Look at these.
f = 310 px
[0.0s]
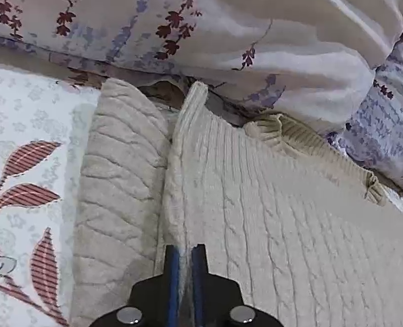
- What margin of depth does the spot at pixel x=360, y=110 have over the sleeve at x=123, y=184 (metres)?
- Roughly 0.191 m farther from the camera.
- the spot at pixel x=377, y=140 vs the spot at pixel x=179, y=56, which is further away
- Farther: the spot at pixel x=377, y=140
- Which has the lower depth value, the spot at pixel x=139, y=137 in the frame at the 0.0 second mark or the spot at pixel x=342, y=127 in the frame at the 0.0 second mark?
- The nearer one is the spot at pixel x=139, y=137 in the frame at the 0.0 second mark.
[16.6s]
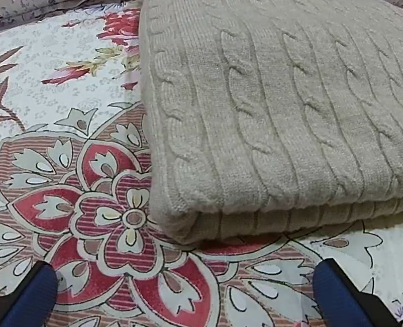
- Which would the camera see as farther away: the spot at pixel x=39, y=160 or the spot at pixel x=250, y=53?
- The spot at pixel x=39, y=160, by depth.
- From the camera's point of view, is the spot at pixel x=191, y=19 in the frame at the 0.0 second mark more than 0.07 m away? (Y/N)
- Y
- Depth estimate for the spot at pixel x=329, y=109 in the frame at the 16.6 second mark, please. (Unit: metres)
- About 0.115 m from the camera.
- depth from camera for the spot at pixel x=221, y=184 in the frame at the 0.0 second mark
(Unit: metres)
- The depth is 0.176 m.
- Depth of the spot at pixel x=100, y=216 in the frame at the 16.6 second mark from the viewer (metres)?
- About 0.122 m.
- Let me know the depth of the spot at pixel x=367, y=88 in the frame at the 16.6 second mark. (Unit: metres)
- Its depth is about 0.123 m.
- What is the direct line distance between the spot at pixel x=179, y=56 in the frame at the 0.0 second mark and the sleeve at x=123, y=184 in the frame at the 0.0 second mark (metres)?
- Close to 0.094 m.
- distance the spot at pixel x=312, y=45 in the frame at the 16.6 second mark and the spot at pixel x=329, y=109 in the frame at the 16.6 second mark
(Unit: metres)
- Estimated: 0.034 m.
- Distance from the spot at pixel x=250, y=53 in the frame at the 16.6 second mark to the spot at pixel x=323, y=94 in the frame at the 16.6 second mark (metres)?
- Approximately 0.035 m.
